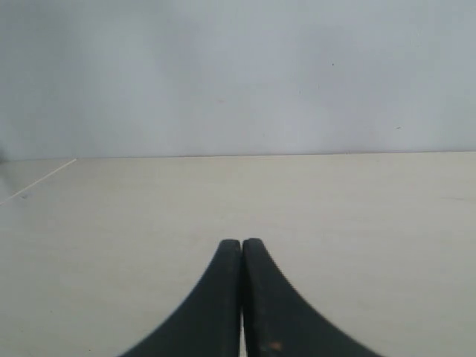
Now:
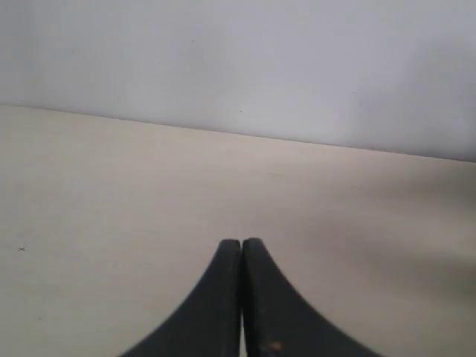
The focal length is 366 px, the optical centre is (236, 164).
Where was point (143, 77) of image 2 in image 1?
[287, 111]
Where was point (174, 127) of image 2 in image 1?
[324, 155]
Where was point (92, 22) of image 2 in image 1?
[235, 70]
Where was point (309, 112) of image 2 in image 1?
out of view
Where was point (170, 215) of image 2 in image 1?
[340, 260]
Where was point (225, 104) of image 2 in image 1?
[379, 123]
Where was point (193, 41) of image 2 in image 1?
[334, 64]
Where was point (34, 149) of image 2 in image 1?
[201, 196]
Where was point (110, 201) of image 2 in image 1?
[275, 246]
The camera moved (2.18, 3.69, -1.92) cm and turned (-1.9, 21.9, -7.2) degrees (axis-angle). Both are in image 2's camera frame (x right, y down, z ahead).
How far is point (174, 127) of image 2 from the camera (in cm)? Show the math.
Match in image 1: (324, 155)
Lens distortion: small
Corrected for the turn = (324, 155) rotated by (1.9, -21.9, 7.2) degrees = (184, 145)
Shift in y = 145 − 127 = 18 px
Pixels from centre = 145 − 164 = -19 px
Depth = (focal length × move down − pixels from centre × move ahead) ÷ shift = (366 × 3.69 − (-19) × (-1.92)) ÷ 18 = (1350.54 − 36.48) ÷ 18 = 1314.06 ÷ 18 = 73.0 cm
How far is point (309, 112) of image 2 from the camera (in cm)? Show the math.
Match in image 1: out of view, so can't triangulate
Estimated depth ≈ 68.7 cm
